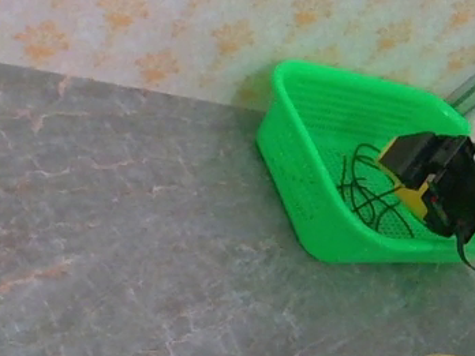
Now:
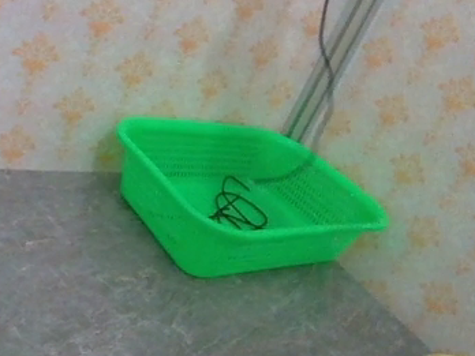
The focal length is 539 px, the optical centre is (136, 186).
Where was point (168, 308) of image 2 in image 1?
[282, 292]
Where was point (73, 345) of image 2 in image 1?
[184, 320]
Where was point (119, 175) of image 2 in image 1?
[258, 118]
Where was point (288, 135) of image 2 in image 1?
[454, 105]
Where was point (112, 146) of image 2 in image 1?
[259, 83]
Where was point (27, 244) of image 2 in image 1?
[155, 190]
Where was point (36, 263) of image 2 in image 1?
[160, 215]
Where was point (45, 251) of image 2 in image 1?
[171, 201]
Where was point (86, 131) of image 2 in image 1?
[237, 64]
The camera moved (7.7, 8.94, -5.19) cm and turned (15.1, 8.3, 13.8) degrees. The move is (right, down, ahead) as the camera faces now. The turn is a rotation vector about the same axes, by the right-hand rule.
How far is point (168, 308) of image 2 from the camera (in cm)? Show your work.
Same point in image 1: (282, 292)
Lens distortion: small
Corrected for the turn = (282, 292) rotated by (-15.1, -8.3, -13.8) degrees = (249, 412)
Parallax in y = 412 − 308 = 104 px
Pixels from centre = 412 − 186 = 226 px
Depth = (focal length × move down − pixels from centre × move ahead) ÷ parallax = (539 × 8.94 − 226 × (-5.19)) ÷ 104 = (4818.66 − (-1172.94)) ÷ 104 = 5991.6 ÷ 104 = 57.6 cm
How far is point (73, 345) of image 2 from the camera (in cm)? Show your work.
Same point in image 1: (184, 320)
Lens distortion: small
Corrected for the turn = (184, 320) rotated by (-15.1, -8.3, -13.8) degrees = (159, 475)
Parallax in y = 475 − 345 = 130 px
Pixels from centre = 475 − 186 = 289 px
Depth = (focal length × move down − pixels from centre × move ahead) ÷ parallax = (539 × 8.94 − 289 × (-5.19)) ÷ 130 = (4818.66 − (-1499.91)) ÷ 130 = 6318.57 ÷ 130 = 48.6 cm
